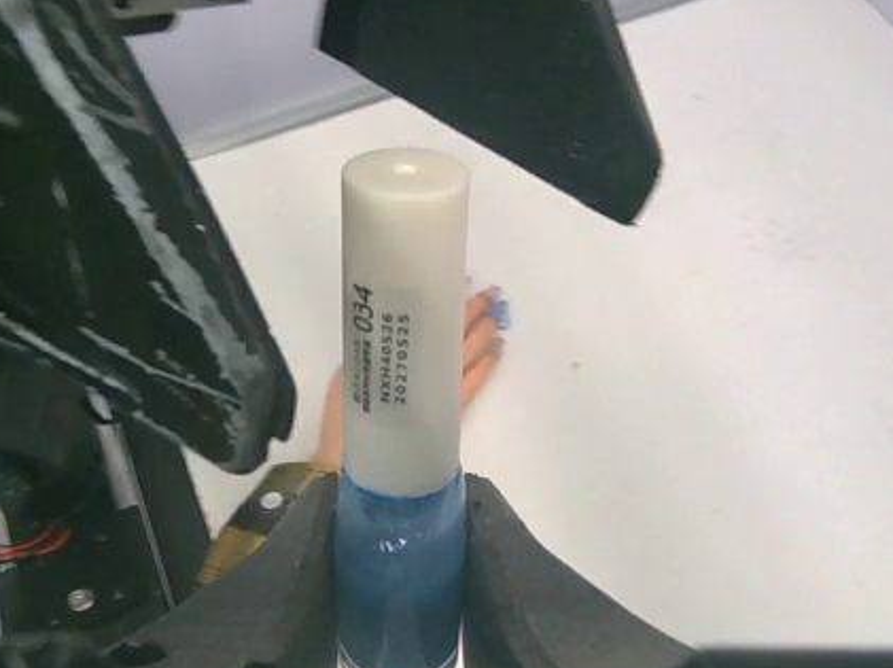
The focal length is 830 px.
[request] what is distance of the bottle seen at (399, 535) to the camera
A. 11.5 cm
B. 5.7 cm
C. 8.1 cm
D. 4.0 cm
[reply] A
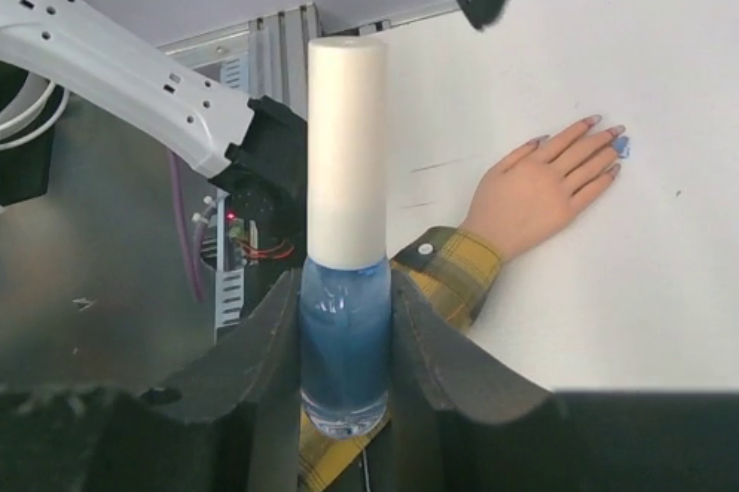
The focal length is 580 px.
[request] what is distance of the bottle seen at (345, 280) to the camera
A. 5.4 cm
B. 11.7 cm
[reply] B
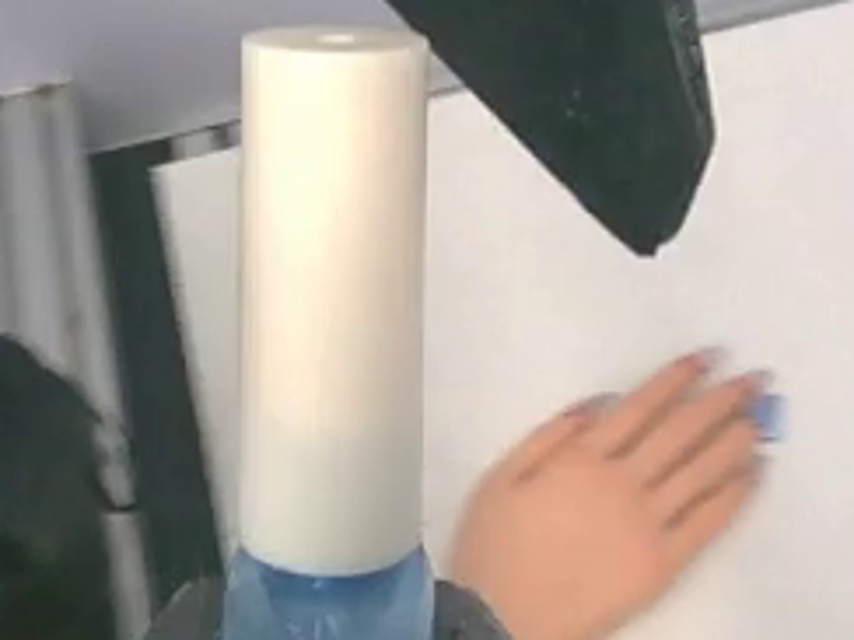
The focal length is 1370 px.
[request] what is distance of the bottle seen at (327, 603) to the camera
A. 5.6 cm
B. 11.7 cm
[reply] B
